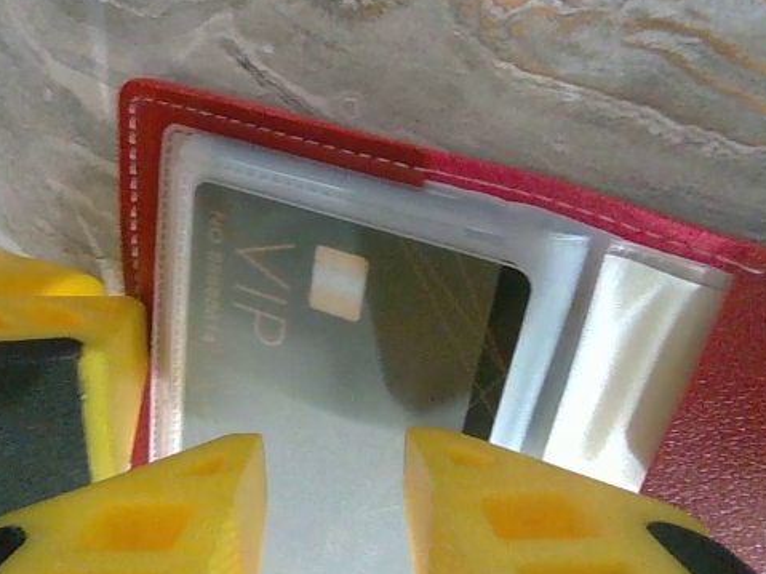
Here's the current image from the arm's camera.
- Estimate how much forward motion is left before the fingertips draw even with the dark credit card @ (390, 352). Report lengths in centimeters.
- About 1.8 cm
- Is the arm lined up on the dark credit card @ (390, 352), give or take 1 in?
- Yes
